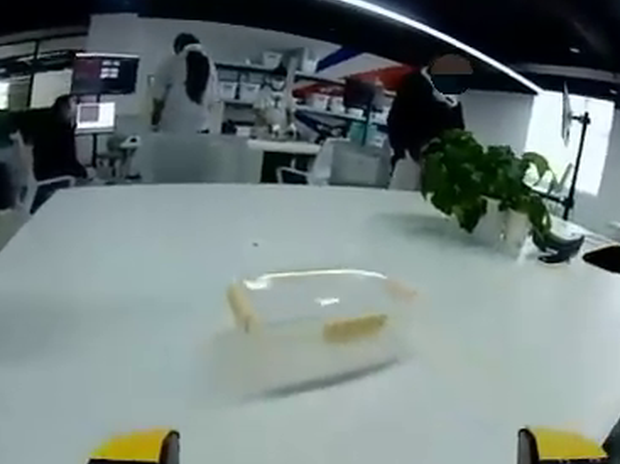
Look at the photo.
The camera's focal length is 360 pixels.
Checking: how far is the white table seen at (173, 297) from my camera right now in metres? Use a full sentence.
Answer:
Relative to the camera, the white table seen at (173, 297) sits at a depth of 0.44 m.
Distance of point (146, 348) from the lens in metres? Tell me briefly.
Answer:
The depth at point (146, 348) is 0.33 m.
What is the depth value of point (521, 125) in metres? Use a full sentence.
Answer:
The estimated depth of point (521, 125) from the camera is 5.45 m.
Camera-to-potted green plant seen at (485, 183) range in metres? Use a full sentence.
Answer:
The potted green plant seen at (485, 183) appears at a camera distance of 0.79 m.
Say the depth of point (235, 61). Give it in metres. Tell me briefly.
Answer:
Along the camera's viewing axis, point (235, 61) is 5.54 m out.
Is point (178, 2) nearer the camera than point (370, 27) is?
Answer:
Yes.
